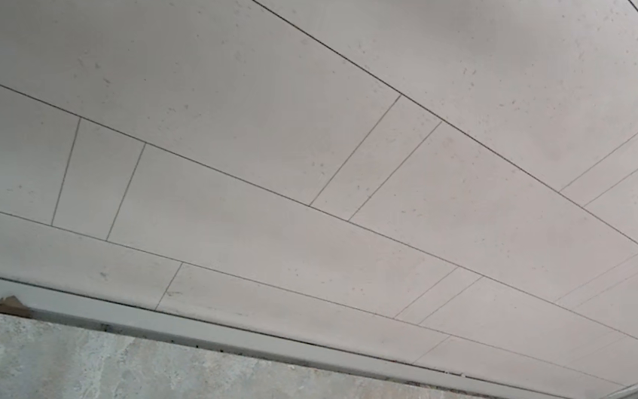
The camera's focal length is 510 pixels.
Query: What's the depth to the point at (150, 188) (centimeters)?
Result: about 44.0 centimeters
Query: Camera distance of the point at (377, 144) (centimeters)?
Result: about 39.8 centimeters
Query: Depth of the point at (239, 207) from the viewer (centimeters)?
Result: about 45.6 centimeters
Query: What's the camera depth reading for the point at (482, 259) (centimeters)?
Result: about 50.9 centimeters
Query: Find the distance between the point at (377, 347) and the camera. [centimeters]
Result: about 64.7 centimeters
Query: The point at (430, 240) and the point at (150, 188): distance (centimeters)?
Result: about 23.7 centimeters
Query: How far off is the point at (430, 240) from whoever took this picture (centimeters)?
Result: about 48.7 centimeters
Query: how far away is the point at (108, 282) from the camera in this shot
[centimeters]
Result: about 53.2 centimeters
